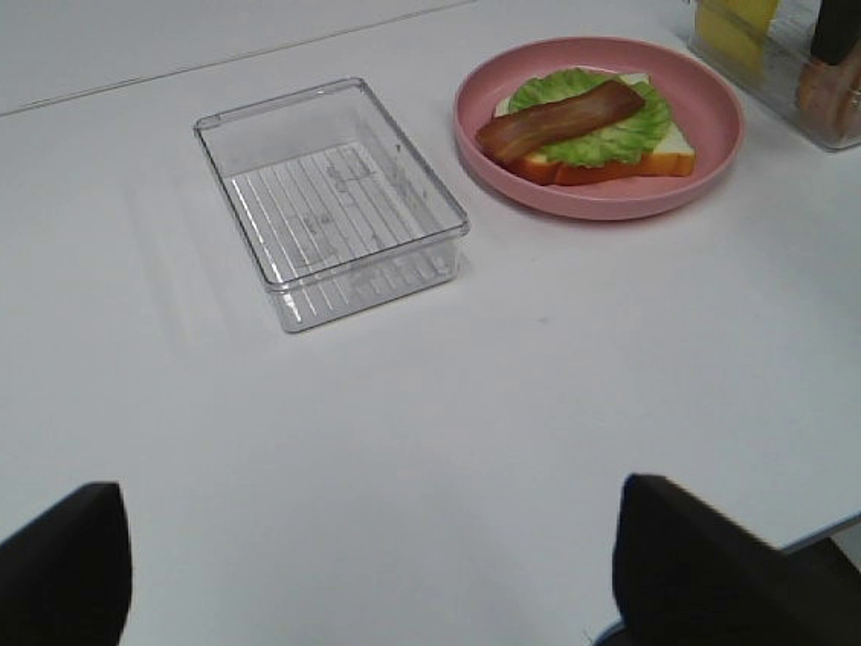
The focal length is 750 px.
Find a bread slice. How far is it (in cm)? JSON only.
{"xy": [672, 156], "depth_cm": 53.4}
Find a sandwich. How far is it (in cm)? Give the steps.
Location: (577, 125)
Edges: (476, 135), (672, 117)
Span in pixels = √((672 - 476)² + (135 - 117)²) = 197 px
True span ≈ 14.1 cm
Distance = focal length × true span / span in pixels = 750 × 14.1 / 197 = 53.7 cm
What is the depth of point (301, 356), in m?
0.46
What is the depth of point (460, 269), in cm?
50.4
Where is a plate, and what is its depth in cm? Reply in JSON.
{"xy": [706, 110], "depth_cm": 57.5}
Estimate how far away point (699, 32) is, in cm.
65.1
